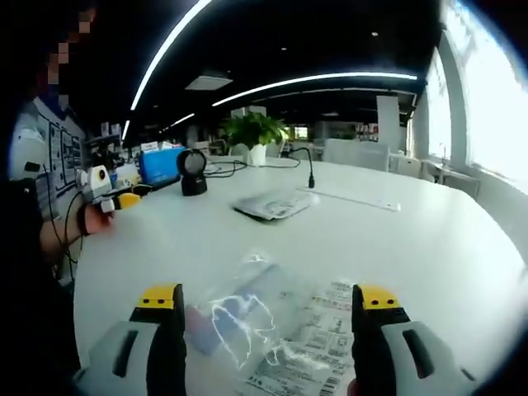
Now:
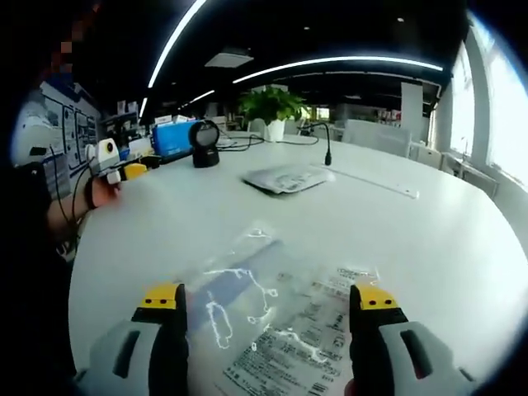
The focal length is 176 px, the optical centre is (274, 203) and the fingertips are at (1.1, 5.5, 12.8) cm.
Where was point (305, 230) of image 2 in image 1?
[298, 252]
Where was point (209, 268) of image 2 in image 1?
[212, 298]
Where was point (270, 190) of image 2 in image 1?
[261, 217]
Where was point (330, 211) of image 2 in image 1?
[319, 233]
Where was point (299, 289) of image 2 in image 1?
[301, 304]
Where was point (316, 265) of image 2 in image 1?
[312, 282]
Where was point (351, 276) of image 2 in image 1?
[344, 289]
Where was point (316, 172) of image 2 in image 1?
[302, 197]
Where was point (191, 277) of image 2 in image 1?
[198, 305]
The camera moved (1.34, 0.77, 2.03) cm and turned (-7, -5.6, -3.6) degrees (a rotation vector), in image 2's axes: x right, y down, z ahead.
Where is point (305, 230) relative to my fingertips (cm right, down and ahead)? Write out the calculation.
Match in image 1: (298, 252)
Lens distortion: small
Corrected for the turn = (298, 252) rotated by (7, 5.6, 3.6) degrees = (312, 232)
Disparity in x = 312 - 305 = 7 px, too small to triangulate
Estimated depth: about 21.1 cm
Right of the camera = (x - centre x) * depth / focal length = (305 - 274) * 21.1 / 176 = 3.7 cm
Down from the camera = (y - centre y) * depth / focal length = (230 - 203) * 21.1 / 176 = 3.2 cm
From the fingertips = (right, down, depth) - fingertips = (3.7, 3.2, 21.1) - (1.1, 5.5, 12.8) = (2.6, -2.3, 8.3) cm
If I closed now, would that point be between the fingertips? no
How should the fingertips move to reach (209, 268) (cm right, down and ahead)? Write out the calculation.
Match in image 1: (212, 298)
Lens distortion: too large to triangulate
Estimated depth: about 15.5 cm
Right of the camera: about -6.3 cm
Down from the camera: about 6.4 cm
From the fingertips = (right, down, depth) - fingertips = (-6.3, 6.4, 15.5) - (1.1, 5.5, 12.8) = (-7.4, 0.9, 2.7) cm
If I closed now, would that point be between the fingertips? no
